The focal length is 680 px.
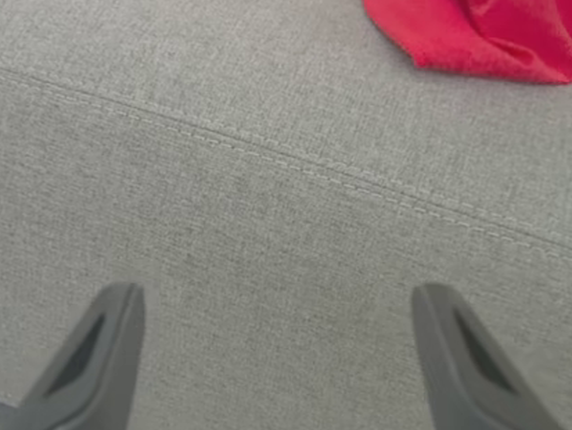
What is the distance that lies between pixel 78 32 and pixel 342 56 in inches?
5.00

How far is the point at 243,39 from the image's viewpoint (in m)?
0.324

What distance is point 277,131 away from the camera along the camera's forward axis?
0.978ft

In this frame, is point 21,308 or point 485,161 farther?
point 21,308

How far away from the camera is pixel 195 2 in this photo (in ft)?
1.124

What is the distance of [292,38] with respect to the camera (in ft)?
1.079

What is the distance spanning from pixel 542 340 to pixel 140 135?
194 millimetres

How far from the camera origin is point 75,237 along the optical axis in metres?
0.322

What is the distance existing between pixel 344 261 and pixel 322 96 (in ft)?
0.246

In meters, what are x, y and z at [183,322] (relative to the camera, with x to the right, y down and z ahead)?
(-0.049, 0.051, 0.323)

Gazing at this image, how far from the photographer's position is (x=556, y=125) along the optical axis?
1.008 ft

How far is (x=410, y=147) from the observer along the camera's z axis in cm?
29.5

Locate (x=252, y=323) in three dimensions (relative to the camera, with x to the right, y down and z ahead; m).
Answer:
(-0.015, 0.050, 0.312)

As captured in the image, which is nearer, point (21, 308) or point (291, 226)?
point (291, 226)

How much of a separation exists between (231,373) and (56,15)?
0.194 meters

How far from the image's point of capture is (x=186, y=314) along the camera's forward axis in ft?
1.052

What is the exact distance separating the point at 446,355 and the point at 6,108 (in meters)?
0.281

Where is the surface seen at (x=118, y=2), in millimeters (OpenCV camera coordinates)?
(-84, -107, 338)

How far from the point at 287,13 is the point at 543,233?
165 millimetres

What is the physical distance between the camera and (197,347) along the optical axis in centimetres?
32.7

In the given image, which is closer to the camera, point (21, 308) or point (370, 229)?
point (370, 229)
